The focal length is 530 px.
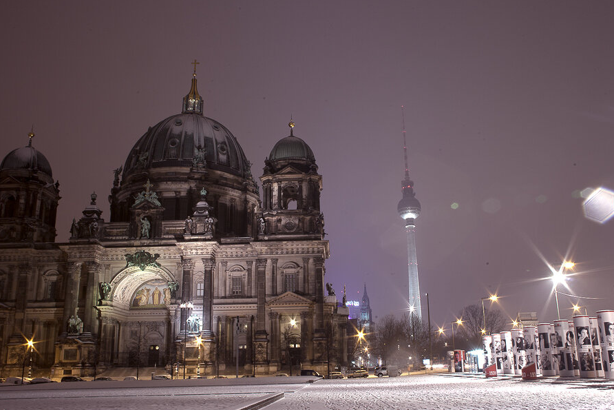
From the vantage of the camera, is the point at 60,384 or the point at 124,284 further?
the point at 124,284

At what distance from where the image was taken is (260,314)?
5822 cm

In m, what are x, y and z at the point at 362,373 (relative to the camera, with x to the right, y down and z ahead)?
(5.78, 17.63, 54.12)

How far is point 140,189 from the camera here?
234ft

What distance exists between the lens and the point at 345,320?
70626mm

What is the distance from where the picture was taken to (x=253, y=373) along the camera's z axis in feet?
179

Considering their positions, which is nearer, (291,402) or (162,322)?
(291,402)

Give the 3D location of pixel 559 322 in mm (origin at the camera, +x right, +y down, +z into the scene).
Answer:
(15272, 7070, 30929)

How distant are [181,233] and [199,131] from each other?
1855 cm

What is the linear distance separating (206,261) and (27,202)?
87.4 ft

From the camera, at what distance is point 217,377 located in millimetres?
48672

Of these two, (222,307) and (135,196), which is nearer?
(222,307)

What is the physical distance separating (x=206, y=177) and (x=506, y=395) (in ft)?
189

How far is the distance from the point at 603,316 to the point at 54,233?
66.6 metres

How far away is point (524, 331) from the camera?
35.3 m

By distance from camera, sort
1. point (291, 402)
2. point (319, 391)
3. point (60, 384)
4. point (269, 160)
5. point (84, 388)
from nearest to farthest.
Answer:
1. point (291, 402)
2. point (319, 391)
3. point (84, 388)
4. point (60, 384)
5. point (269, 160)

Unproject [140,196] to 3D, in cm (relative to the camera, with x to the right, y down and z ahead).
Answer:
(-2054, -104, 6596)

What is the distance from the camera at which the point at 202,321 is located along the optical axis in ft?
187

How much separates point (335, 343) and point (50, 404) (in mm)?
49449

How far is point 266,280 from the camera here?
195 ft

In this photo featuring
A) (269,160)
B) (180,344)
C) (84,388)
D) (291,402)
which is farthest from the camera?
(269,160)

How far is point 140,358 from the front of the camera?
6071cm

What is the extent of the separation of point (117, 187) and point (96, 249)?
60.3 ft
